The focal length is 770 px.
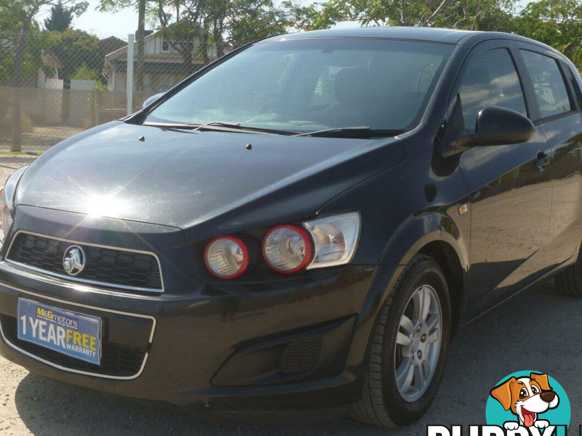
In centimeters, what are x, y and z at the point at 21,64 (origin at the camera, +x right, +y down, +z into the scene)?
(-698, -399, 1986)

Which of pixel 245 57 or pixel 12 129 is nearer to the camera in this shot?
pixel 245 57

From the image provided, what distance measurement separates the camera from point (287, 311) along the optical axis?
2.51m

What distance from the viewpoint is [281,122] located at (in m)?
3.54

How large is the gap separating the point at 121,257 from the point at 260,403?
0.67 metres

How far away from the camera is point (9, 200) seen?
310 centimetres

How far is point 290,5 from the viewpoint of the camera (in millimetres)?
32312

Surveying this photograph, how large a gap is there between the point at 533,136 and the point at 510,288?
2.57 feet

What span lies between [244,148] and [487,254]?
1251 mm

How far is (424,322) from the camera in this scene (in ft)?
10.2

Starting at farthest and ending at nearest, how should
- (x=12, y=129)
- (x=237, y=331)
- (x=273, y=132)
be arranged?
(x=12, y=129) > (x=273, y=132) > (x=237, y=331)

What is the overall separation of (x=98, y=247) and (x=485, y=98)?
82.7 inches

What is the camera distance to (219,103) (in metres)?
3.88

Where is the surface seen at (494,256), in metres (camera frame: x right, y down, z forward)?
(0.96, 0.18, 3.61)

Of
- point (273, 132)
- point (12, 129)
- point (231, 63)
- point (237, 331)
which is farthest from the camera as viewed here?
point (12, 129)

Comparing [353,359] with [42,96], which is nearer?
[353,359]

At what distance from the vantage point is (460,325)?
3.44 meters

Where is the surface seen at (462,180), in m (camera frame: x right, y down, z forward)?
(0.74, -0.16, 3.31)

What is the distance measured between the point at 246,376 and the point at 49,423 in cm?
95

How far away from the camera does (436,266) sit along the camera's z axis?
3086mm

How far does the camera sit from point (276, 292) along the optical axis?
2.50 meters

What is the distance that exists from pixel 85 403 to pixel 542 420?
190cm

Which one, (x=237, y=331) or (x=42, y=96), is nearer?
(x=237, y=331)
